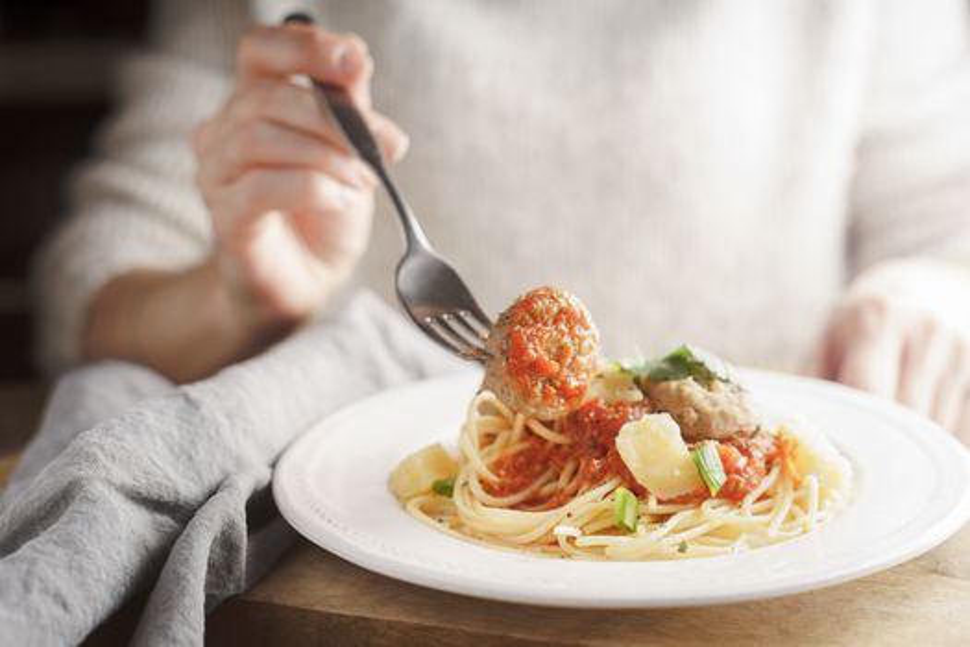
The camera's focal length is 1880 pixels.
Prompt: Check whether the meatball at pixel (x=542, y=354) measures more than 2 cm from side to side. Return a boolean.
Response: True

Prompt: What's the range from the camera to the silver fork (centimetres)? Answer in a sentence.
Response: The distance between the lens and the silver fork is 77.8 cm.

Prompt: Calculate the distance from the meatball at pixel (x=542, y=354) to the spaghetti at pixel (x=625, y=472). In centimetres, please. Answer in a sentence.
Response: The actual distance between the meatball at pixel (x=542, y=354) and the spaghetti at pixel (x=625, y=472) is close to 5.4 cm.

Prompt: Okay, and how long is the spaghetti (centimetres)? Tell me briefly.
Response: The estimated length of the spaghetti is 16.6 cm.

